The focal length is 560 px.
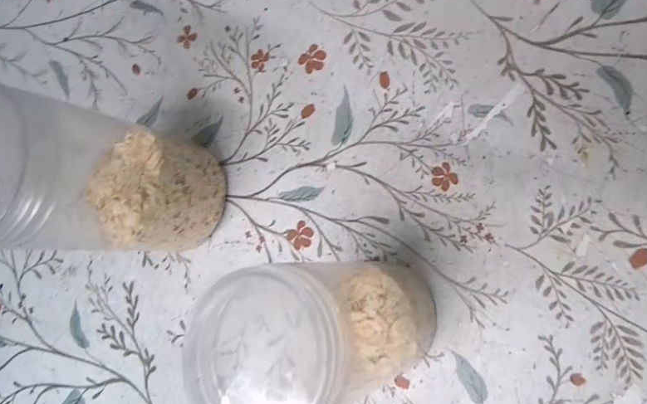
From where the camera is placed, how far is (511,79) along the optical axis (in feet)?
0.896

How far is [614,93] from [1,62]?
1.393 ft

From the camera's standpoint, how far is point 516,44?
273 millimetres

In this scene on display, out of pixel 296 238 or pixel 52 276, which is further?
pixel 52 276

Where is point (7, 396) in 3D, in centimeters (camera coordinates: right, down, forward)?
(-19.5, 11.4, 41.5)

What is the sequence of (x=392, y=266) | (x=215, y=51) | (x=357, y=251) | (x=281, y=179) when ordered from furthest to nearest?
1. (x=215, y=51)
2. (x=281, y=179)
3. (x=357, y=251)
4. (x=392, y=266)

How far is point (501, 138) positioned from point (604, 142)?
0.167 feet

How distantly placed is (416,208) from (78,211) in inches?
6.11

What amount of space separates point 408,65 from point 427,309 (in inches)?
4.83

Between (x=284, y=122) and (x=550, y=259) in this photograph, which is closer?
(x=550, y=259)

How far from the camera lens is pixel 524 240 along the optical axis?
0.264m

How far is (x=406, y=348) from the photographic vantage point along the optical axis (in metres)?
0.250

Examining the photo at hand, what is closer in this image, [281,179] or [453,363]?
[453,363]

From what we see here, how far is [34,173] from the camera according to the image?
9.75 inches

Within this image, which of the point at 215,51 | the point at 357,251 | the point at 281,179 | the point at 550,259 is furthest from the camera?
the point at 215,51

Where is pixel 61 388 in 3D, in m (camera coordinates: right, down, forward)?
(-0.156, 0.106, 0.395)

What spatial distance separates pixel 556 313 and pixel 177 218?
0.200 m

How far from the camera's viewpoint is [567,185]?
0.840 feet

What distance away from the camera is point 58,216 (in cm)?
26.4

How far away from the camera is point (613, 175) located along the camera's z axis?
246mm

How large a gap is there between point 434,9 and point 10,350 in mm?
342

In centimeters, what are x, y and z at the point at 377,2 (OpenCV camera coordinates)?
(3.2, -10.7, 31.3)

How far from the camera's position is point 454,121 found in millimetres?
286
